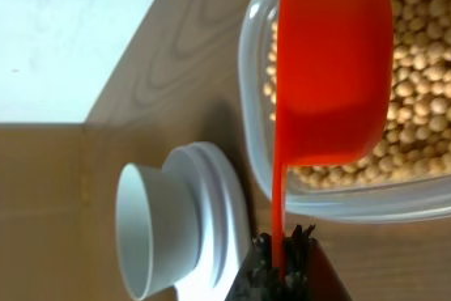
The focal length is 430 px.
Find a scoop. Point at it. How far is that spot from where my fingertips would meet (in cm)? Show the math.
Where the fingertips would meet: pixel (272, 279), depth ≈ 9.5 cm
Scoop: pixel (336, 13), depth ≈ 10.3 cm
Ahead = object depth - fingertip depth = 10.3 - 9.5 = 0.8 cm
Right of the fingertips ≈ 1.6 cm
Down from the fingertips ≈ -6.1 cm
Total distance = √(ahead² + right² + down²) = √(0.8² + 1.6² + (-6.1)²) = 6.4 cm
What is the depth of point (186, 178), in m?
0.38
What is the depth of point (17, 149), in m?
1.04
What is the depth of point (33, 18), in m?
0.60
